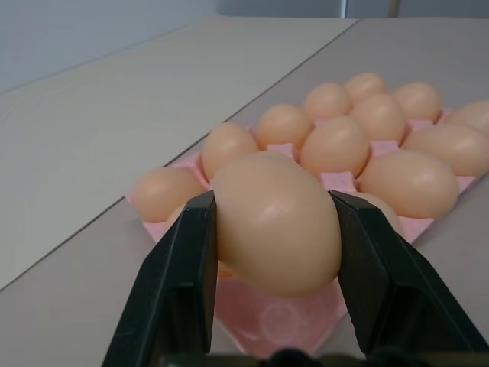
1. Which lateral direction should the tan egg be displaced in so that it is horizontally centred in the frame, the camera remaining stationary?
Left
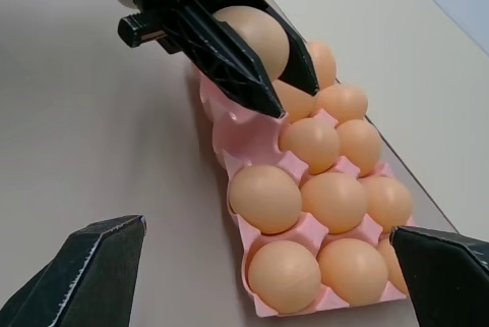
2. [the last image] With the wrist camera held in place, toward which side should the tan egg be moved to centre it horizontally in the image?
Left
